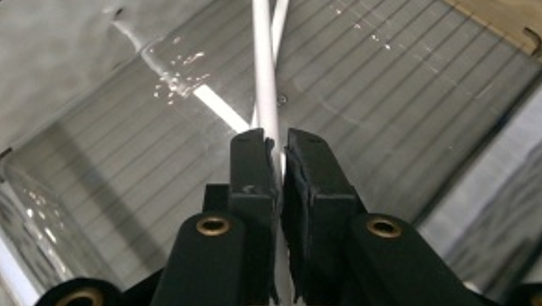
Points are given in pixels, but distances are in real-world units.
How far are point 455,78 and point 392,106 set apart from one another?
0.038 m

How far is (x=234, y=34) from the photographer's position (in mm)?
221

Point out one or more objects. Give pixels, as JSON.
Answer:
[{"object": "thin white plastic chopstick", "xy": [262, 47]}]

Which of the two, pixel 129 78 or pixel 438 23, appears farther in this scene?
pixel 438 23

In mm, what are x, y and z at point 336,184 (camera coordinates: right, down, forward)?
(13, 6, 81)

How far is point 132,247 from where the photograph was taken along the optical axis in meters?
0.179

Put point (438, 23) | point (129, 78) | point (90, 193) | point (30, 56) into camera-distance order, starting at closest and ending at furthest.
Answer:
1. point (30, 56)
2. point (90, 193)
3. point (129, 78)
4. point (438, 23)

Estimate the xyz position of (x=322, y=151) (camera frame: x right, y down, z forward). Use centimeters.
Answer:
(1.2, -0.1, 9.6)

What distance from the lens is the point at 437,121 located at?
0.684 ft

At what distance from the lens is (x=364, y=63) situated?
219 millimetres

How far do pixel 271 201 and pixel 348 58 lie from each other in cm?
16.0

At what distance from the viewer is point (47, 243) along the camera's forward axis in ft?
0.582

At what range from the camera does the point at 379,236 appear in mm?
70

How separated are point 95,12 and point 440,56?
178mm

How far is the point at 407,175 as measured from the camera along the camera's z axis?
0.649 feet

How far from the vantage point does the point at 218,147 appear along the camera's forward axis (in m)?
0.197

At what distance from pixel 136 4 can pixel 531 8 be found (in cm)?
20.5

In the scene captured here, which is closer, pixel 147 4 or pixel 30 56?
pixel 30 56
